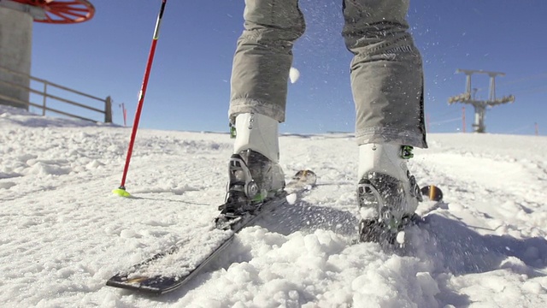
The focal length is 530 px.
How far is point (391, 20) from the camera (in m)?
1.551
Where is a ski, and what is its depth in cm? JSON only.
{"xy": [200, 247], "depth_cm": 134.0}
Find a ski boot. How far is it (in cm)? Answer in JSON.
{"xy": [252, 167], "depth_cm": 165.2}
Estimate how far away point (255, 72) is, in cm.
167.8
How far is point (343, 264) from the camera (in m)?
1.247
